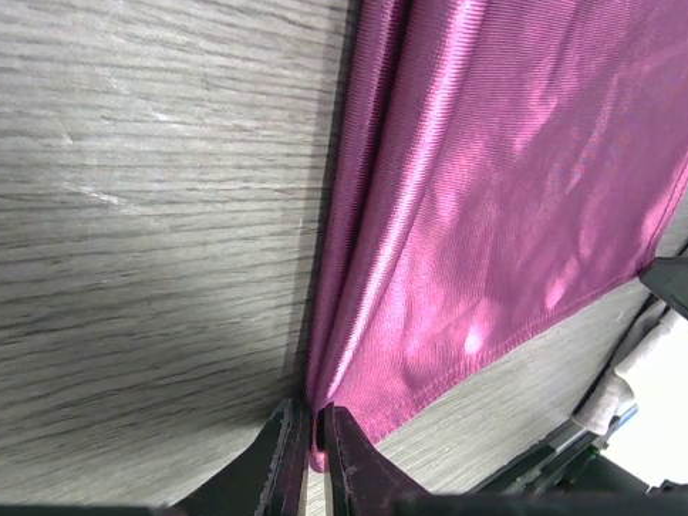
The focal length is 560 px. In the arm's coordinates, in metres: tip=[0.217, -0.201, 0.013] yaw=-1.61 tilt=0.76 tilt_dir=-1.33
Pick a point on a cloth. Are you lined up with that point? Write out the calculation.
Cloth: pixel (526, 134)
Going straight down, the gripper lands at: (298, 400)
Offset right in the picture ≈ 0.088 m
Offset up in the picture ≈ 0.053 m
Picture right, in the arm's axes = (cos(yaw), sin(yaw)) = (cos(-1.61), sin(-1.61)) = (-0.039, -0.999)
Picture up, in the arm's axes = (-sin(yaw), cos(yaw)) = (0.999, -0.039)
Move = offset right × picture right + offset up × picture up = 0.088 × (-0.039, -0.999) + 0.053 × (0.999, -0.039) = (0.050, -0.090) m
New position = tip + move = (0.217, -0.201) + (0.050, -0.090) = (0.267, -0.291) m
Length of the move = √(0.050² + (-0.090)²) = 0.103 m
Lined up (within 0.02 m)? 0.103 ≥ 0.02, so no
